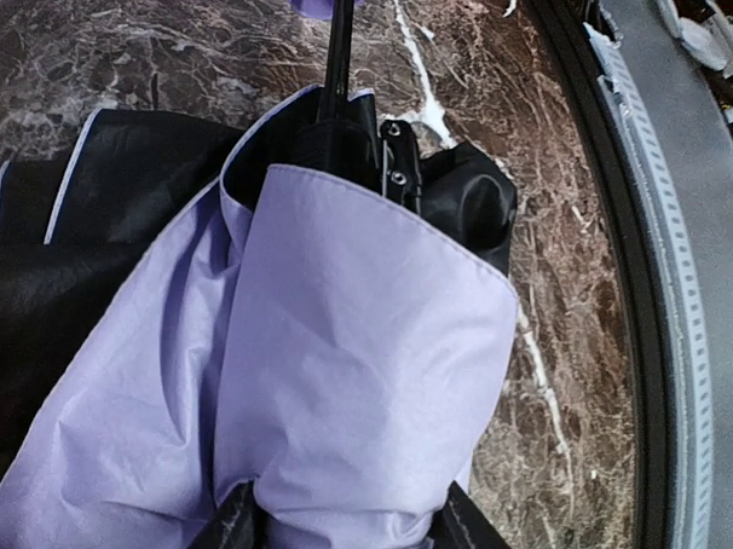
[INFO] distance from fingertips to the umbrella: 0.05 m
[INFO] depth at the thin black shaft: 0.10 m
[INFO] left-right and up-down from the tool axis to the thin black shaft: 0.00 m to the left, 0.09 m up
